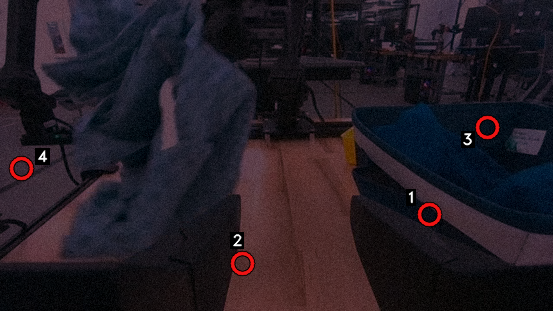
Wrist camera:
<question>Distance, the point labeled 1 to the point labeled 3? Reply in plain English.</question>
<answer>Close to 32 cm.</answer>
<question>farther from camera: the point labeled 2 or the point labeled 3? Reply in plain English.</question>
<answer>The point labeled 3 is deeper.</answer>
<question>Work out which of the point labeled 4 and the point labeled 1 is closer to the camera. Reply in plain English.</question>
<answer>The point labeled 1 is closer.</answer>
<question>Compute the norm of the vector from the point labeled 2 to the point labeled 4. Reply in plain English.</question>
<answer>About 300 cm.</answer>
